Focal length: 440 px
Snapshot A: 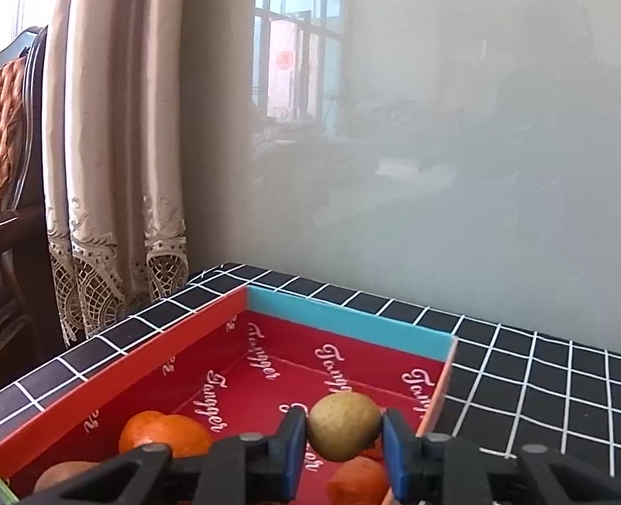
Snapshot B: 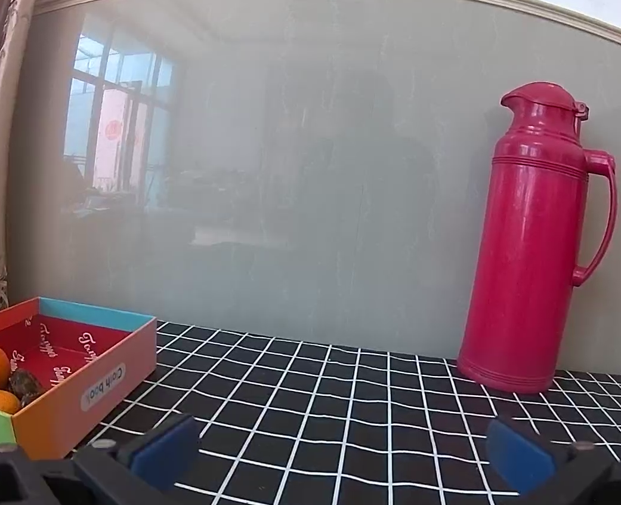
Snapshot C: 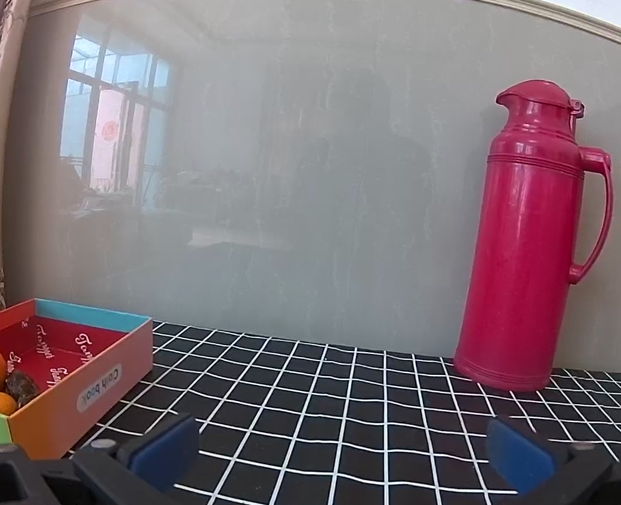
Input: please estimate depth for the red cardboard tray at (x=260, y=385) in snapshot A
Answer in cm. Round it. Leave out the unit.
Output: 32
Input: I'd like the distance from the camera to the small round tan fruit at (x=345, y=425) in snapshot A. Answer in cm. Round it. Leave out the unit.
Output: 12
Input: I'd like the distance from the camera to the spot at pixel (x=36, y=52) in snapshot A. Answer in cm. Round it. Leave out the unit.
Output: 58
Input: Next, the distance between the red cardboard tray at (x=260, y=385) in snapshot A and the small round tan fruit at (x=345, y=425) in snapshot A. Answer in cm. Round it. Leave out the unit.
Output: 21
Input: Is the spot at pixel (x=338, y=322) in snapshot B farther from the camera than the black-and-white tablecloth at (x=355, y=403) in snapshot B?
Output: yes
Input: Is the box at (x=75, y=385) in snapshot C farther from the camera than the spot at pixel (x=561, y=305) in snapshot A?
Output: no
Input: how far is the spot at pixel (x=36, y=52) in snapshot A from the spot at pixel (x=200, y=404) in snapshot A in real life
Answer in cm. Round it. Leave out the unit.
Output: 65
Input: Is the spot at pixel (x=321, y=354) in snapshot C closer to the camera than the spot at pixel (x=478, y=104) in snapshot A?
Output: no
